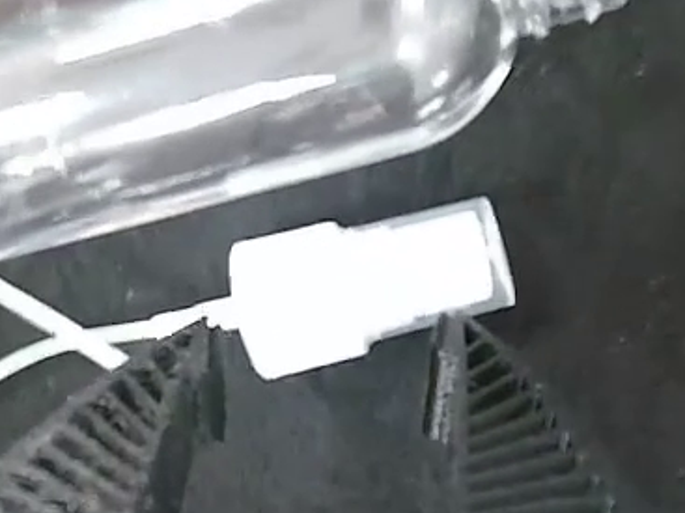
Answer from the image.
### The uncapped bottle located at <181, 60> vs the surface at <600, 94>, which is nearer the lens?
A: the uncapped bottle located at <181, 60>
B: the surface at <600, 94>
A

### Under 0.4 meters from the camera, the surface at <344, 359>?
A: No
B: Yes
B

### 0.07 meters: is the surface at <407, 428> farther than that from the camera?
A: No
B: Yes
B

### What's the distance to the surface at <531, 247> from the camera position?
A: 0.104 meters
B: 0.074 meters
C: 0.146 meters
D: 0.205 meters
C

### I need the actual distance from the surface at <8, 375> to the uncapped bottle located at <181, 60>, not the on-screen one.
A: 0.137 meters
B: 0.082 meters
B

